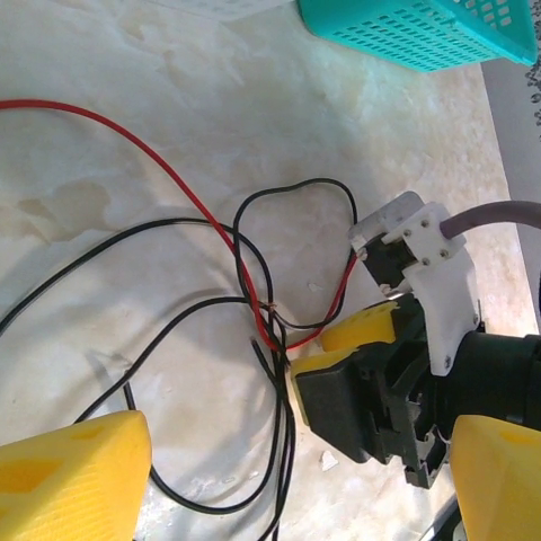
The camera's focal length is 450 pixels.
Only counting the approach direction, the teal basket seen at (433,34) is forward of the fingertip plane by 32.1 cm.
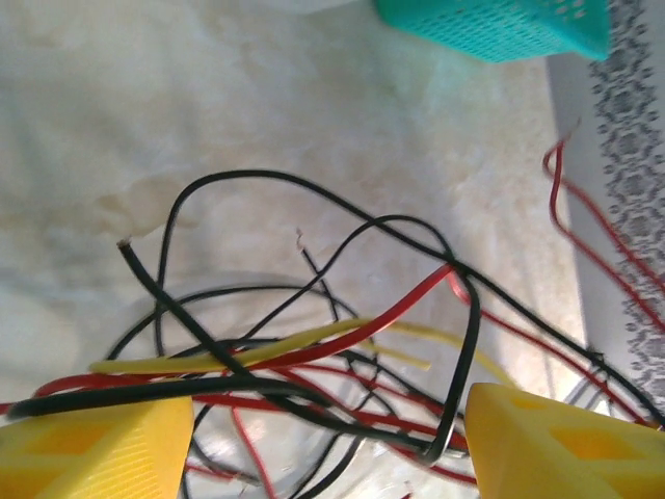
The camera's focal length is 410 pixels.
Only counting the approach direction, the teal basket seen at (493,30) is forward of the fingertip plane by 29.6 cm.
